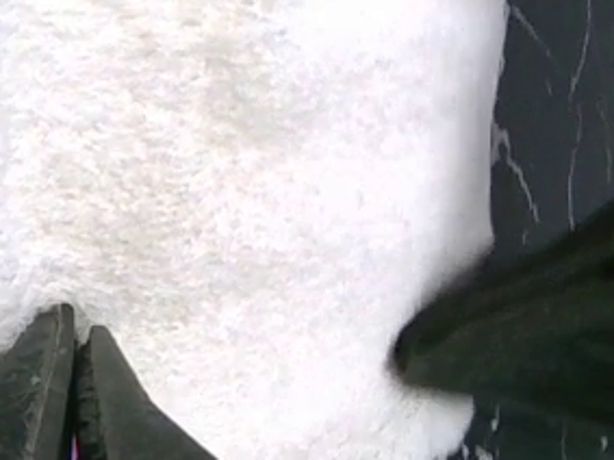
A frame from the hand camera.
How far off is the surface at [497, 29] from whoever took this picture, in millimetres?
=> The depth is 252 millimetres.
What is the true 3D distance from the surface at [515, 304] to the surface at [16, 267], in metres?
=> approx 0.125 metres
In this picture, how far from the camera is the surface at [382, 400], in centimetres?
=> Somewhere near 23.8 centimetres.
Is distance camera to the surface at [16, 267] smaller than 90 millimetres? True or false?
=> False.
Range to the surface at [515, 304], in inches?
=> The camera is 8.8 inches from the surface at [515, 304].
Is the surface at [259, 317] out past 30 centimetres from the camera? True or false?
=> False.
